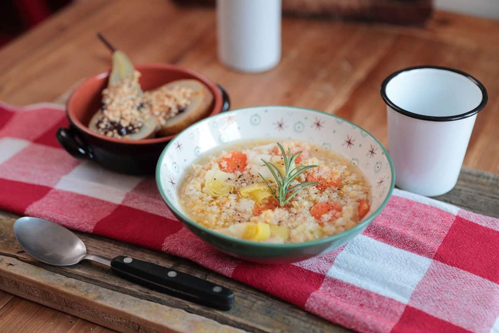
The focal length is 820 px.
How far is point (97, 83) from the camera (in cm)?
83.3
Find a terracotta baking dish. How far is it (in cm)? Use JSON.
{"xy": [124, 147], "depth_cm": 74.4}
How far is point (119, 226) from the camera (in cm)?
71.6
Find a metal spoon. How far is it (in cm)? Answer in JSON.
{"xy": [126, 267], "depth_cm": 66.4}
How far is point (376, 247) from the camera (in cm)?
68.1
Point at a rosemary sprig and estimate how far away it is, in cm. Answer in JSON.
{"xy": [287, 177], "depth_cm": 67.2}
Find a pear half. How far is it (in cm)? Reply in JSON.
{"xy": [139, 135], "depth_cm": 76.4}
